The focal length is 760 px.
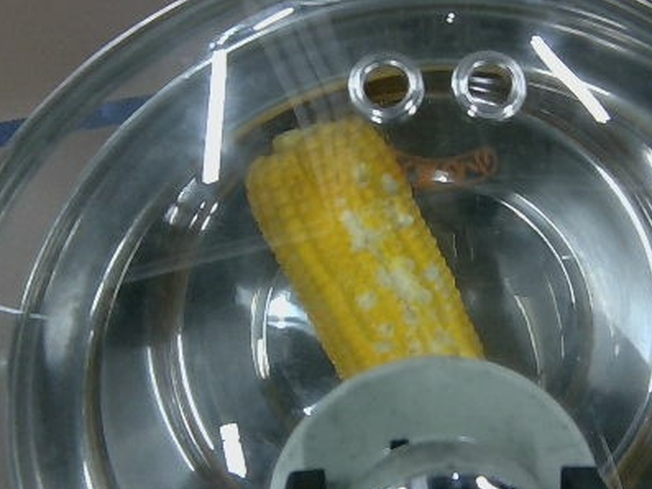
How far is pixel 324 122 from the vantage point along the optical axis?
218 mm

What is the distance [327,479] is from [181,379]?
10.8 cm

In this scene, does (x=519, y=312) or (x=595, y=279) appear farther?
(x=519, y=312)

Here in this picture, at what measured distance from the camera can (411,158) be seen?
0.797 ft

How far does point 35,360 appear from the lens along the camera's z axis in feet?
0.678

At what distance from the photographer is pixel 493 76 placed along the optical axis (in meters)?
0.202

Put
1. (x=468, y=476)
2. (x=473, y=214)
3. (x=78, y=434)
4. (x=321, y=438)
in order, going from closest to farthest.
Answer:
1. (x=468, y=476)
2. (x=321, y=438)
3. (x=78, y=434)
4. (x=473, y=214)

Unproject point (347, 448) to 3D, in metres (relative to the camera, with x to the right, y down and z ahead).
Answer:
(0.004, 0.041, 0.153)

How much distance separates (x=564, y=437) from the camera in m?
0.157

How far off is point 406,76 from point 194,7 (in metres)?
0.057

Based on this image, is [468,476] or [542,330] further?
[542,330]

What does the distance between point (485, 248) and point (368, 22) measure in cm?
11.4

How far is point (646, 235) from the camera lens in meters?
0.235

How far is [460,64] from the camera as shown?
0.654ft

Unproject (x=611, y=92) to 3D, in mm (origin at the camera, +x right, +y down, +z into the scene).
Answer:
(74, -40, 191)

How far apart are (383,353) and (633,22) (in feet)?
0.412

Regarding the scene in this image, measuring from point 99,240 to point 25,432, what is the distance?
0.054 meters

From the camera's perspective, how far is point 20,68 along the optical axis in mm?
330

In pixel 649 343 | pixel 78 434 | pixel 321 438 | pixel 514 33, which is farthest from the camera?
pixel 649 343

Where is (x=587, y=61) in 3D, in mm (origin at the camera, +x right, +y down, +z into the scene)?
(67, -47, 189)

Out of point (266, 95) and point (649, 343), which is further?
point (649, 343)

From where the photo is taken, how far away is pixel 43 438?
212mm

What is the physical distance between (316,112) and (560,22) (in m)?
0.070
